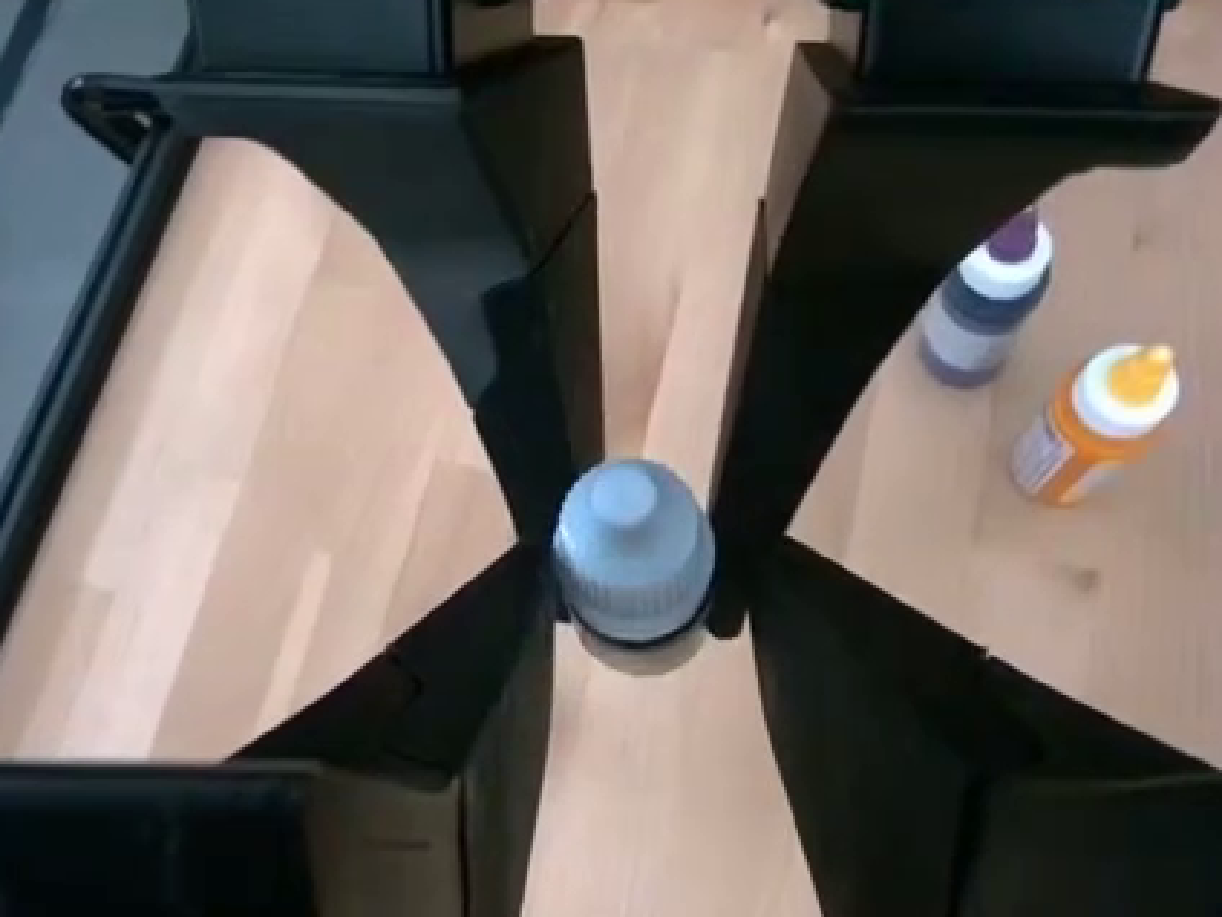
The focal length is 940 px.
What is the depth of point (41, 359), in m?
1.638
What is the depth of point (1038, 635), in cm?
35.5
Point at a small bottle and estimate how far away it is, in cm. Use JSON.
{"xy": [1085, 436], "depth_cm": 30.1}
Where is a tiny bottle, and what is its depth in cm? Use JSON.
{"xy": [632, 540], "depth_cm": 9.6}
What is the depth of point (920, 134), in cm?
7.6
